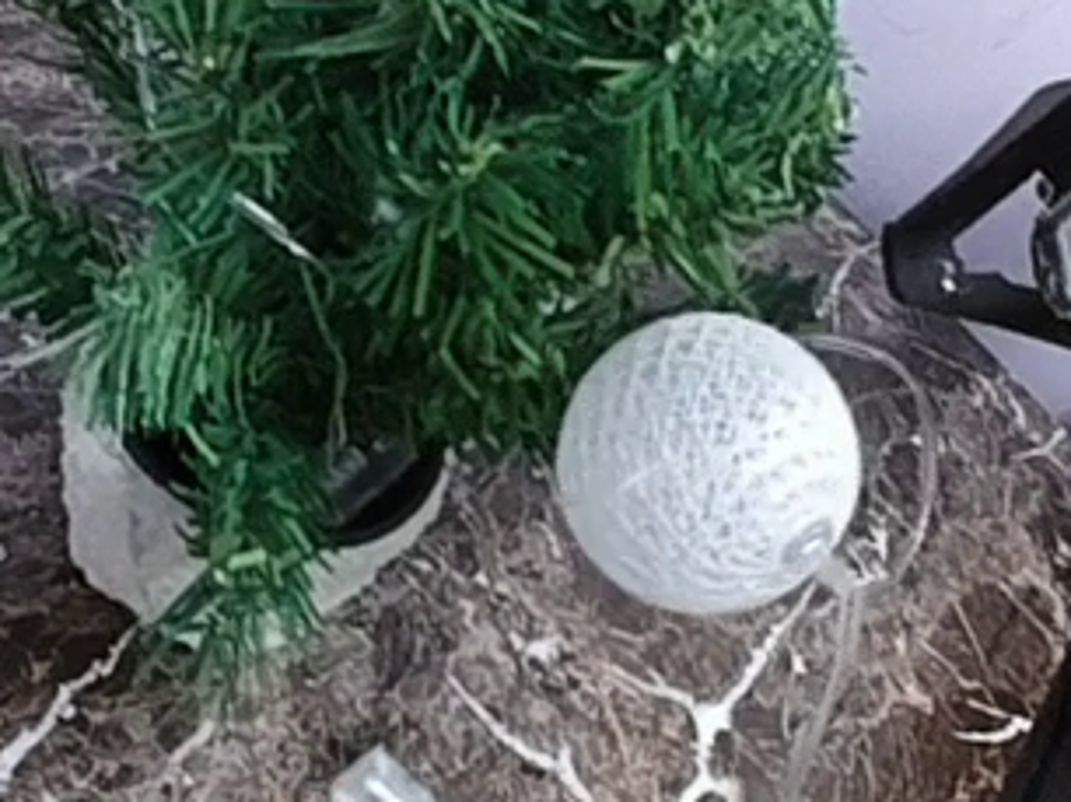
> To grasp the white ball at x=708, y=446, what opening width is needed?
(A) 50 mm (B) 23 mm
A
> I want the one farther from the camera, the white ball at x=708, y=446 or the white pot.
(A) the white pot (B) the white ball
A
